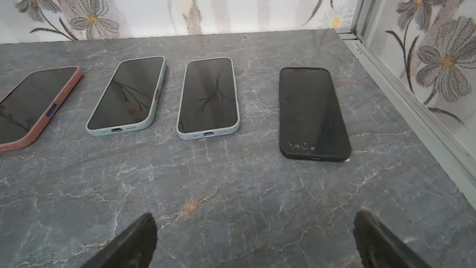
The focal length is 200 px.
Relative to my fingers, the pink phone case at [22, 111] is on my left.
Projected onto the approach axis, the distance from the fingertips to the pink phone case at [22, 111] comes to 0.17m.
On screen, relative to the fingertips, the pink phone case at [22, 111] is higher.
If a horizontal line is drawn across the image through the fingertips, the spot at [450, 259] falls below it.
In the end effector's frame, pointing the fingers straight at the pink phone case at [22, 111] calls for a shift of 0.29m left and 0.03m down.
